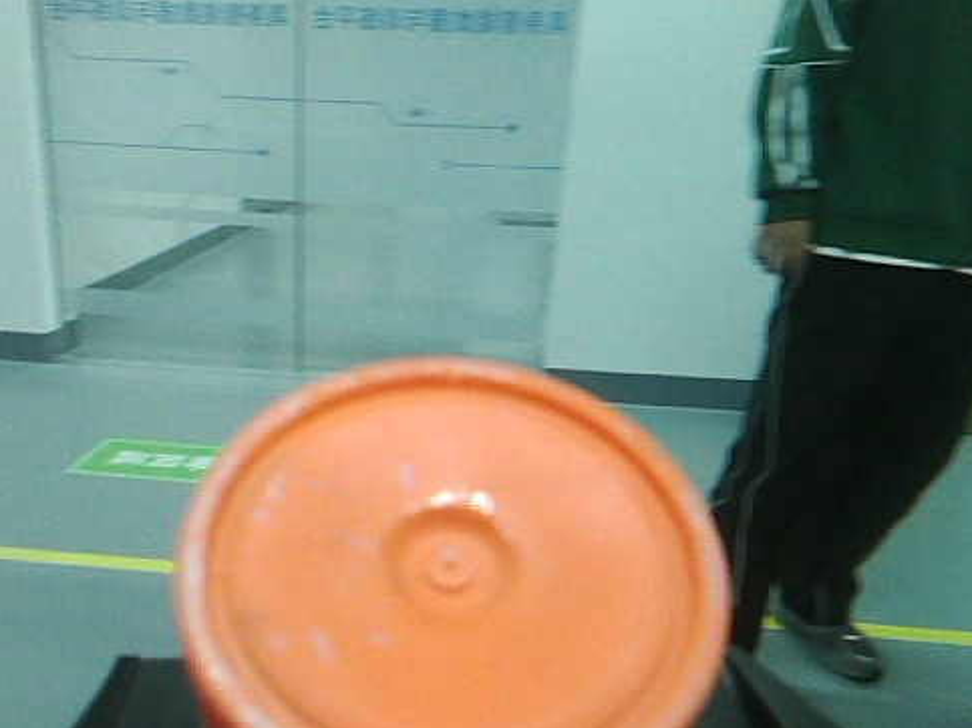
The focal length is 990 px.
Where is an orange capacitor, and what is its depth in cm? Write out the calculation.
Position in the image: (451, 582)
Edges: (188, 660), (721, 660)
Apparent span = 721 - 188 = 533 px
Physical span ≈ 4.4 cm
Depth = focal length × physical span / apparent span = 990 × 4.4 / 533 = 8.2 cm
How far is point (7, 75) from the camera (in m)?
3.101
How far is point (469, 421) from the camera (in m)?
0.094
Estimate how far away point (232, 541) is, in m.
0.087
